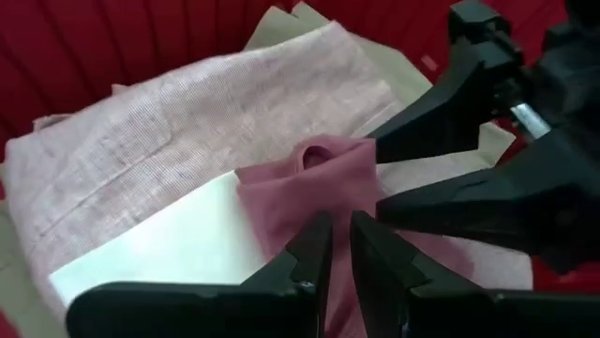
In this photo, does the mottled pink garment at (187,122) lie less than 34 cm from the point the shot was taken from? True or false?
true

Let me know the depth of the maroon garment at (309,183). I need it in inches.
4.7 in

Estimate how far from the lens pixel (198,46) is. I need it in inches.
11.4 in

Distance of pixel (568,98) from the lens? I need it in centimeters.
11.8 cm

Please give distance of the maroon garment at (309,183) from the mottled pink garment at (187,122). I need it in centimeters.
7.7 cm

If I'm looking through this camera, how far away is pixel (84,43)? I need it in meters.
0.220 m

